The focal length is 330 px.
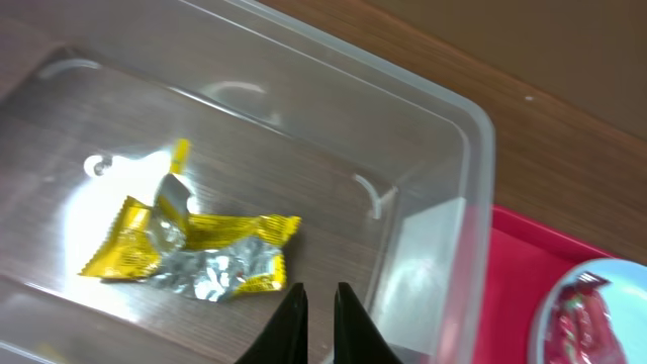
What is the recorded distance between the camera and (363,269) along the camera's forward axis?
23.4cm

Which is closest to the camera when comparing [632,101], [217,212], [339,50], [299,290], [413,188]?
[299,290]

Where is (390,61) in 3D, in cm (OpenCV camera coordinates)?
(6.5, -11.9, 31.9)

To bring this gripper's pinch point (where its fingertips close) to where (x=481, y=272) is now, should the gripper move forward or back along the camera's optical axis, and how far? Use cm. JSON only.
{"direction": "forward", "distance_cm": 5.4}

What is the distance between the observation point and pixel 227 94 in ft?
0.838

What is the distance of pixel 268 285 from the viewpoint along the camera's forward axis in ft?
0.637

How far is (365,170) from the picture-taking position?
26.5cm

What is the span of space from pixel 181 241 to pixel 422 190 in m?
0.166

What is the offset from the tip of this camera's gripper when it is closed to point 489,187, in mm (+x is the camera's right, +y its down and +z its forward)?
(85, -31, 70)

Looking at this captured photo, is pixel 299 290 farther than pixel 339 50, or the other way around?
pixel 339 50

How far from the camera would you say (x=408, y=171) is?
242 millimetres

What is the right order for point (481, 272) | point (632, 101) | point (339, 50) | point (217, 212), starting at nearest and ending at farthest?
point (481, 272), point (339, 50), point (217, 212), point (632, 101)

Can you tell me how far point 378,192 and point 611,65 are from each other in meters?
0.259

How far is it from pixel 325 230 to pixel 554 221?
210mm

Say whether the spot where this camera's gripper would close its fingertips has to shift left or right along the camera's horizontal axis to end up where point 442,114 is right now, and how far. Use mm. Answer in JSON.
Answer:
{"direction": "right", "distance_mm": 68}

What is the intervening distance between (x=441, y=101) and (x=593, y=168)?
25.2 centimetres

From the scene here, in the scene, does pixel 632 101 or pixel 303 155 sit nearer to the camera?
pixel 303 155

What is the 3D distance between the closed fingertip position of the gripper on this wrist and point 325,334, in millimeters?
134

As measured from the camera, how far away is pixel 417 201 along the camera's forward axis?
0.239 meters

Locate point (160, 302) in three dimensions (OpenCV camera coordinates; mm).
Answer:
(-100, 73, 200)

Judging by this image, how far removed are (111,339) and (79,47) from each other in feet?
0.708

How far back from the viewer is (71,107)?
9.18 inches

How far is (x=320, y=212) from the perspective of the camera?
244mm

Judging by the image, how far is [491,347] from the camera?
0.232 meters

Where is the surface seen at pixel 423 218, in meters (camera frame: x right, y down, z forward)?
(0.065, 0.024, 0.216)

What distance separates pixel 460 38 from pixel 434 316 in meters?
0.290
